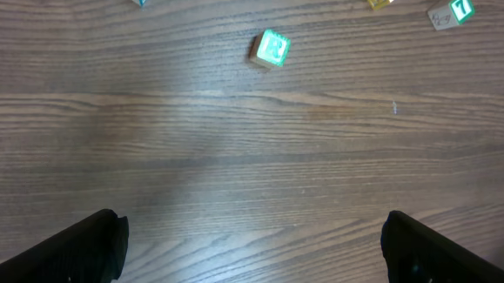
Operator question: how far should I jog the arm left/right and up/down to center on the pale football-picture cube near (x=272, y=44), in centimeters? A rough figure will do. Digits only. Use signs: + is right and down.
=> 3, -2
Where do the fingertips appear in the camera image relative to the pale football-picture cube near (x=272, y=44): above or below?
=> below
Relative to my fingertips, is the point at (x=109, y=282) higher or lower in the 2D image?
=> lower
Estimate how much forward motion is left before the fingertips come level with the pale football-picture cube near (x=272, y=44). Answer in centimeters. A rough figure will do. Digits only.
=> 22
